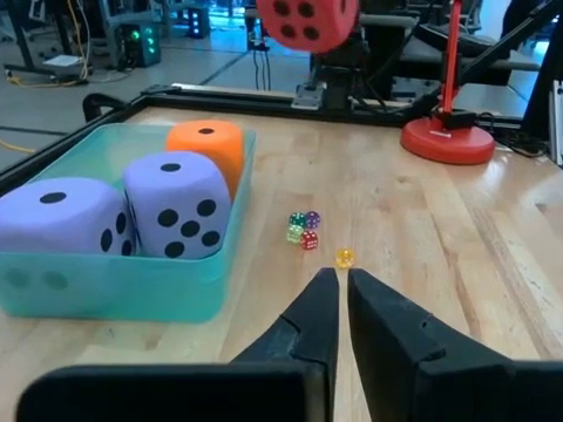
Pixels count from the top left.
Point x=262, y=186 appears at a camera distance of 49 centimetres.
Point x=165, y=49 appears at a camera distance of 529 centimetres.
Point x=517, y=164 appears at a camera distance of 57 centimetres.
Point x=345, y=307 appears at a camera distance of 31 centimetres.
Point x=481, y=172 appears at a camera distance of 54 centimetres.
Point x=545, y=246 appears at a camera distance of 39 centimetres.
